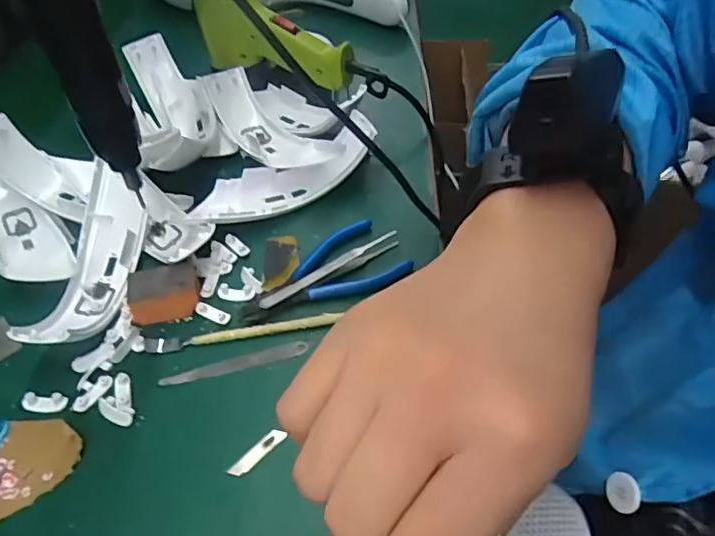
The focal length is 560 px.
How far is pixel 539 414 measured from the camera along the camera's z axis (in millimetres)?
158

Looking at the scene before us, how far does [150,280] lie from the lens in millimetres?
380

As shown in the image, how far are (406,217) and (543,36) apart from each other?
190 millimetres

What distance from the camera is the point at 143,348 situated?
370 millimetres

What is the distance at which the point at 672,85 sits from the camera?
28.9cm

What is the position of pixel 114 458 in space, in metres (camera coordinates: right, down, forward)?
(-0.145, 0.114, 0.325)

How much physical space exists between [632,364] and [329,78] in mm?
349

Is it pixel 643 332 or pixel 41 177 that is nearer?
pixel 643 332

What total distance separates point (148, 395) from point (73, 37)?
21.2 centimetres

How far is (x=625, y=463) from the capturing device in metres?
0.310

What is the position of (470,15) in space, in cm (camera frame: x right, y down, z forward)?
(20.2, -45.4, 100.8)

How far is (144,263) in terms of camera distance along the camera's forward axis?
42.4 centimetres

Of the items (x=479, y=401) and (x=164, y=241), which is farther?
(x=164, y=241)

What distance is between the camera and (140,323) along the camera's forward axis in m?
0.385

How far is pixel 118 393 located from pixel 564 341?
27.9 cm

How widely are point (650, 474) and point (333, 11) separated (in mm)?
583

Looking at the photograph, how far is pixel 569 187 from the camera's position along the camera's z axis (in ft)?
0.775

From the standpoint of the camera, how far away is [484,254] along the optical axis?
21.5 centimetres

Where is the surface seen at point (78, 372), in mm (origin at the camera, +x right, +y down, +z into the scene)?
(-185, 69, 361)

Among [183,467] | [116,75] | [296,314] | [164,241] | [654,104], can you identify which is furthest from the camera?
[164,241]

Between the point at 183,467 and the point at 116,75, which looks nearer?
the point at 116,75

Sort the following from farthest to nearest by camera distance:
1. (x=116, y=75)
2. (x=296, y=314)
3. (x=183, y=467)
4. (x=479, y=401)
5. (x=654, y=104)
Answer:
1. (x=296, y=314)
2. (x=183, y=467)
3. (x=116, y=75)
4. (x=654, y=104)
5. (x=479, y=401)

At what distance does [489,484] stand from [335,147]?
0.340m
